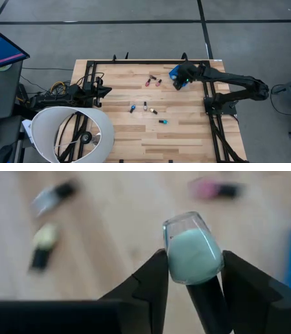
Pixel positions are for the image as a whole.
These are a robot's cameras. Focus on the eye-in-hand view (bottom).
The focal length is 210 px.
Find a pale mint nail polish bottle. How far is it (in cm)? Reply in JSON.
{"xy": [191, 255], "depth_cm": 9.2}
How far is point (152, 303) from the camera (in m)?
0.061
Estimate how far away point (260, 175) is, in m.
0.278
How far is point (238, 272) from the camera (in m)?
0.078
